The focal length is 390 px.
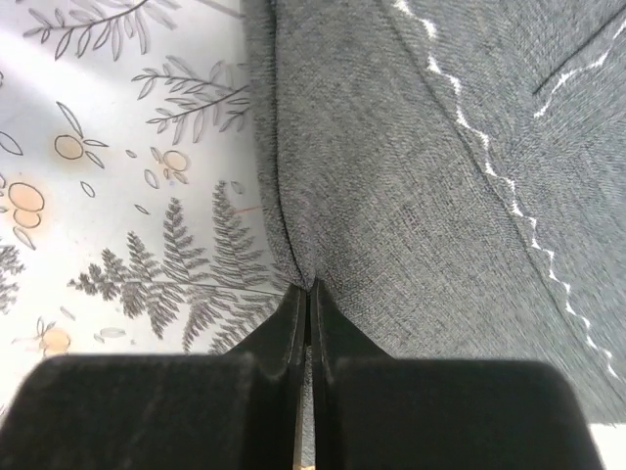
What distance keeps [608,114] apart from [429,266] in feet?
0.281

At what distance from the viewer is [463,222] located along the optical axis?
154 millimetres

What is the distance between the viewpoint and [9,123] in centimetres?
11.9

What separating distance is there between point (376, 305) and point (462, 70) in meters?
0.095

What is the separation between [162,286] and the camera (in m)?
0.149

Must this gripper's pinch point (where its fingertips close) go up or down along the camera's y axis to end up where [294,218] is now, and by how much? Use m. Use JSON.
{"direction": "up", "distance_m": 0.027}

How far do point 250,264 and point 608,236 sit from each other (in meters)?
0.151

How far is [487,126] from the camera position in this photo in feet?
0.451

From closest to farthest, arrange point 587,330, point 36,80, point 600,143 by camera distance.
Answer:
1. point 36,80
2. point 600,143
3. point 587,330

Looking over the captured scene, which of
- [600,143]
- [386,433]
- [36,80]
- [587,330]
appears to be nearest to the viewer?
[386,433]

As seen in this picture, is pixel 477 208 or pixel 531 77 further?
pixel 477 208

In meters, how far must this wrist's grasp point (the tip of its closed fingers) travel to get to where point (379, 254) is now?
0.031

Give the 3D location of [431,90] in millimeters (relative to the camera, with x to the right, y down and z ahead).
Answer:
(40, -51, 130)

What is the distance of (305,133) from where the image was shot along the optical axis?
0.132 m

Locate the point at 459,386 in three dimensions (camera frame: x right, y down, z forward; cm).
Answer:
(1.2, 1.2, 3.2)

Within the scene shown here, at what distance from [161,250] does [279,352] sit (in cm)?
8.2

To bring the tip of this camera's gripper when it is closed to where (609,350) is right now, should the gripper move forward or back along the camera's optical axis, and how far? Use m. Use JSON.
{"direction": "forward", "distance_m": 0.035}

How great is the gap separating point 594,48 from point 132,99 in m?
0.153

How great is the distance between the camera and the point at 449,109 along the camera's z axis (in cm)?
13.4

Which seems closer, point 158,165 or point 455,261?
point 158,165

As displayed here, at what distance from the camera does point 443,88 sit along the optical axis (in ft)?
0.427

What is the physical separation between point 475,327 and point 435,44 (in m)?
0.122

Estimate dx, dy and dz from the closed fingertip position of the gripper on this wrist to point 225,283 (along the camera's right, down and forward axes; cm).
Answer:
(-3.3, -0.2, 0.2)

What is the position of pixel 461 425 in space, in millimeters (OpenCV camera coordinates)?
(12, 15, 30)

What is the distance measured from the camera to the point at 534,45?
12.6 cm

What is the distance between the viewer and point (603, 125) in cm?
14.2

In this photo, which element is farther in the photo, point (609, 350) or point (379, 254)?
point (609, 350)
